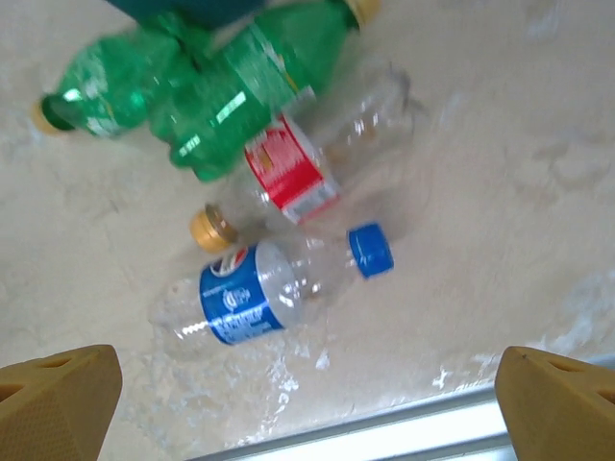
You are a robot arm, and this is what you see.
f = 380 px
4.5 cm wide hole, the red label located at (284, 170) pass or not yep
How wide does the hand have to open to take the blue-capped bottle located at (270, 287) in cm? Reply in plain English. Best guess: 5.3 cm.
length the red label located at (284, 170) please
I need it in cm. Reply in plain English. Probably 5.5 cm.
